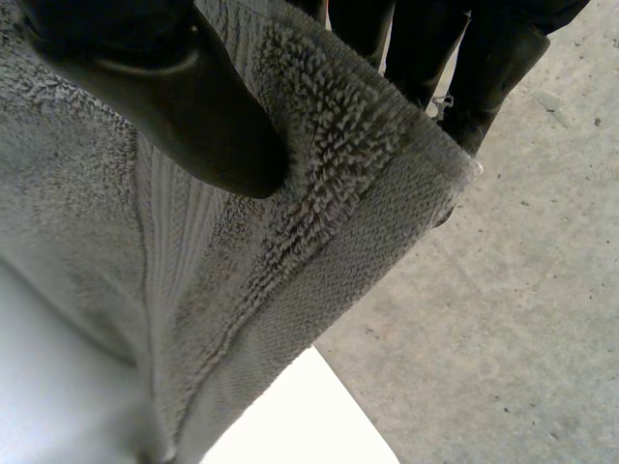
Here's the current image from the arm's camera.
Looking through the camera, the spot at (388, 312) is about 0.685 metres away.
Looking through the camera, the spot at (498, 411) is about 0.625 metres away.
Looking through the camera, the spot at (311, 381) is about 0.655 metres away.
Looking through the camera, the spot at (374, 304) is about 0.693 metres away.
